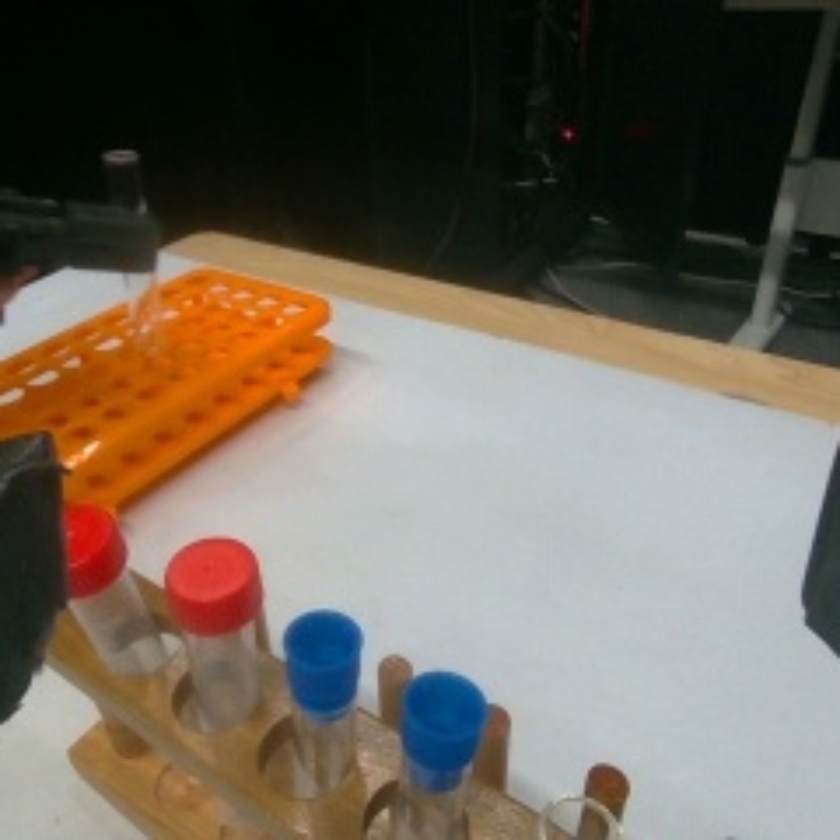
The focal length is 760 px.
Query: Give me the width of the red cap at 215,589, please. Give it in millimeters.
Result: ~20mm
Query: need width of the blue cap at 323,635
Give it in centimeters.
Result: ~1.4cm
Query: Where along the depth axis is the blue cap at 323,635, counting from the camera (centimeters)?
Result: ~15.9cm
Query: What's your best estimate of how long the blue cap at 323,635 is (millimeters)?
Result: ~21mm
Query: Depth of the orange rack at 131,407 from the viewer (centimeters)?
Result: ~38.8cm
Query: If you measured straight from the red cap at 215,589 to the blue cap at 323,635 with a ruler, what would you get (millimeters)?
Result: ~25mm
